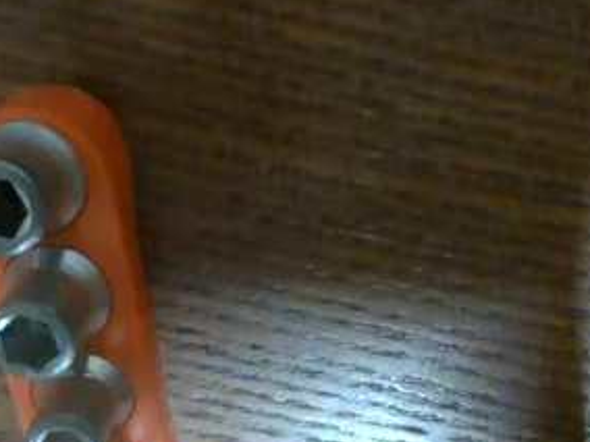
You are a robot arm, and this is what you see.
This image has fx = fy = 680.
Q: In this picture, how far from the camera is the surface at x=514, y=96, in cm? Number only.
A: 7.4
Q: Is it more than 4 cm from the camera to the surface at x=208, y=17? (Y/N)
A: Y
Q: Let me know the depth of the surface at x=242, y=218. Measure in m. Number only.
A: 0.077
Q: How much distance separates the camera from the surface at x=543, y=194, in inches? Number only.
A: 3.1
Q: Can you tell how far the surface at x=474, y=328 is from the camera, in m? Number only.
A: 0.084
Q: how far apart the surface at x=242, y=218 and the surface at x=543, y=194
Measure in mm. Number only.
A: 33
